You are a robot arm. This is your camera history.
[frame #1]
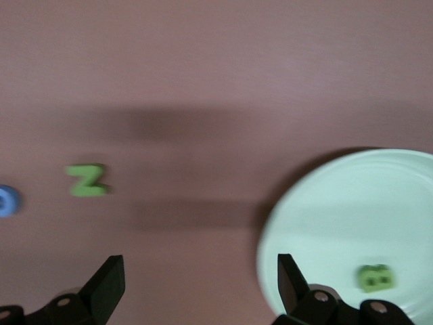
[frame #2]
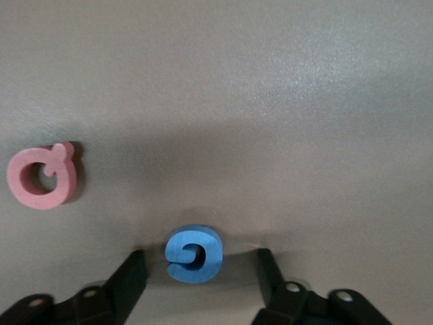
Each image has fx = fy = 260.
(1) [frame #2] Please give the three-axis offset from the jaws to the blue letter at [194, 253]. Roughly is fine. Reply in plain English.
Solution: Roughly 0 centimetres to the left, 1 centimetre up and 2 centimetres back.
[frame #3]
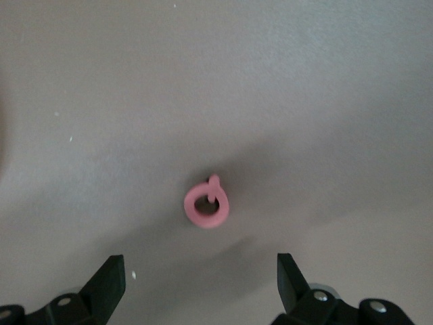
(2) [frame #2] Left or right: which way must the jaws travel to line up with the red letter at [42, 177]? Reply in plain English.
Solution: Left, that's it.
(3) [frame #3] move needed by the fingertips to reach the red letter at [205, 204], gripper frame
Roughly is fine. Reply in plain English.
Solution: Travel 0 centimetres to the right, 2 centimetres up and 4 centimetres forward.
